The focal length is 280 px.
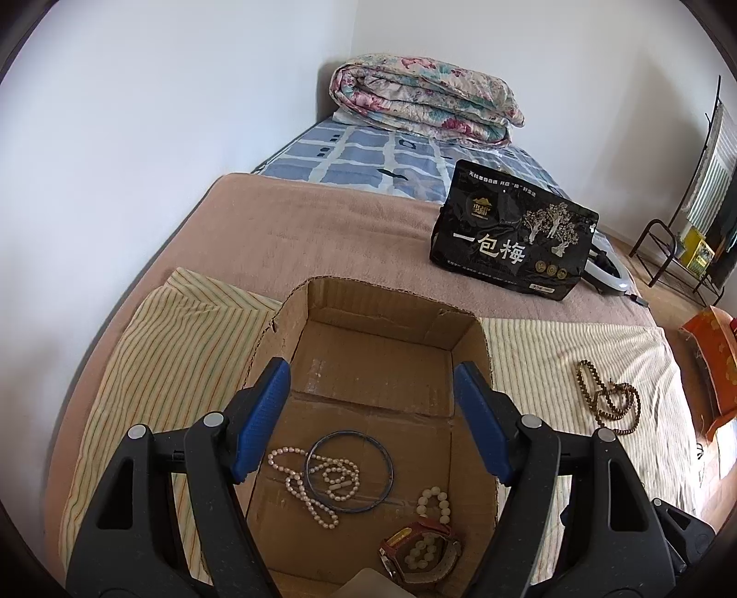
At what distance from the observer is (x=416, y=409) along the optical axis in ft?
0.768

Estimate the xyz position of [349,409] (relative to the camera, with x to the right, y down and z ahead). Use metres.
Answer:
(-0.017, 0.102, 0.226)

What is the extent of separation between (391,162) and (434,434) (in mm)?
638

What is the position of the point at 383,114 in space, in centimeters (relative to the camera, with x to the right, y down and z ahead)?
(5.2, -64.3, 89.8)

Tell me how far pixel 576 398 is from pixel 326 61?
120.6 centimetres

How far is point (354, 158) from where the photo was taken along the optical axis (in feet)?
2.217

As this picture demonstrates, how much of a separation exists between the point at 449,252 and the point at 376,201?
0.588ft

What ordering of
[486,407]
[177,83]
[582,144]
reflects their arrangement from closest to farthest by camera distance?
1. [486,407]
2. [177,83]
3. [582,144]

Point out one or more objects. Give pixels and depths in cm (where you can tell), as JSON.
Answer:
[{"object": "folded floral quilt", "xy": [424, 101], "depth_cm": 86.0}, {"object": "orange box", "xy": [709, 350]}, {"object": "pearl necklace", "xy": [299, 488]}, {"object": "pale bead bracelet", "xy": [433, 499]}, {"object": "brown bead necklace", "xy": [608, 405]}, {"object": "black printed bag", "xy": [511, 239], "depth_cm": 34.9}]

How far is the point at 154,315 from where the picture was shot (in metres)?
0.250

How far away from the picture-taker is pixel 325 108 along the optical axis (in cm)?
100.5

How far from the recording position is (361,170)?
1.991 feet

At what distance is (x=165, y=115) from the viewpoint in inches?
10.12

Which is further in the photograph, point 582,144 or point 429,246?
point 582,144

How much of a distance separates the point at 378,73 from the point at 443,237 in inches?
31.72

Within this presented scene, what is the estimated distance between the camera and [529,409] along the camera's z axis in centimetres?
24.5

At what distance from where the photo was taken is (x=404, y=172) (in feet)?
2.049

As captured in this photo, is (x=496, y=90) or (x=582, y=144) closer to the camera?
(x=496, y=90)
